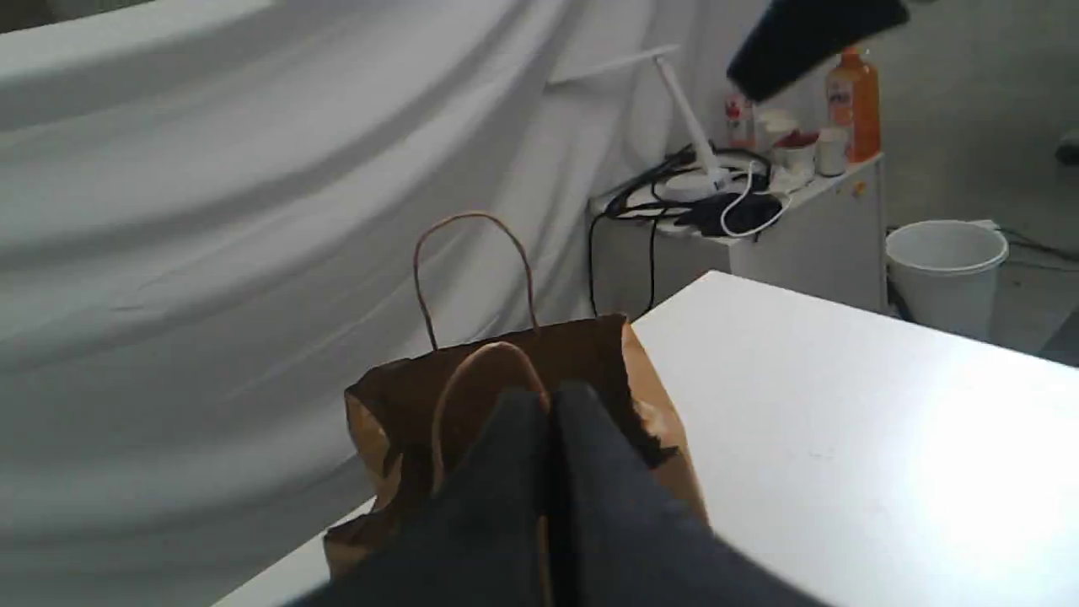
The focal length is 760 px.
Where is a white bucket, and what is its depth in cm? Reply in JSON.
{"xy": [946, 270], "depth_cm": 193.0}
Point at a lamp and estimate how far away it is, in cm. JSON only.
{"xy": [688, 126], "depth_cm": 167.4}
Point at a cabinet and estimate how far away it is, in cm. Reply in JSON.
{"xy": [810, 236], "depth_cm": 174.7}
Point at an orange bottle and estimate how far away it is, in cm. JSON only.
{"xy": [853, 105], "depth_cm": 170.7}
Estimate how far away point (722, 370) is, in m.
0.89
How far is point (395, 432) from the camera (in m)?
0.48
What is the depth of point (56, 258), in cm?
99.6
